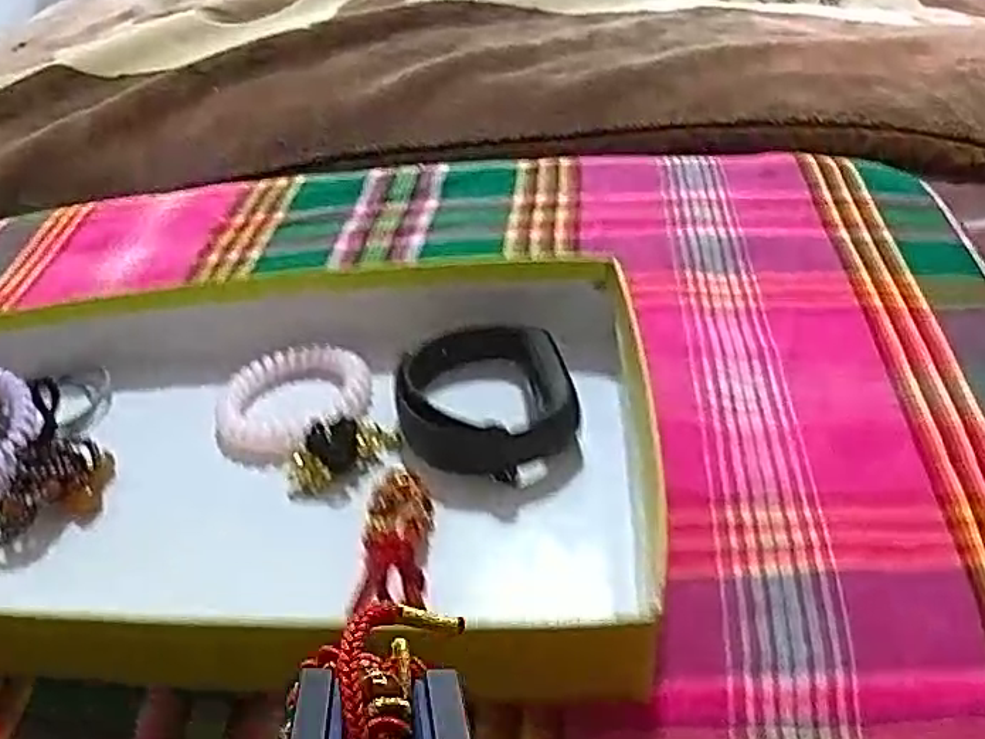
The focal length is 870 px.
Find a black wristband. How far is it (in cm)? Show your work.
Location: (458, 446)
Edges: (397, 405), (578, 405)
Apparent size = 578 - 397 = 181 px
Physical size ≈ 5.4 cm
Depth = focal length * physical size / apparent size = 870 * 5.4 / 181 = 26.0 cm
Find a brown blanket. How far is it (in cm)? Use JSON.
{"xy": [930, 43], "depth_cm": 64.3}
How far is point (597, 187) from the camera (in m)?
0.38
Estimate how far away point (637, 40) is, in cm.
72.9
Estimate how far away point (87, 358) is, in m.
0.33
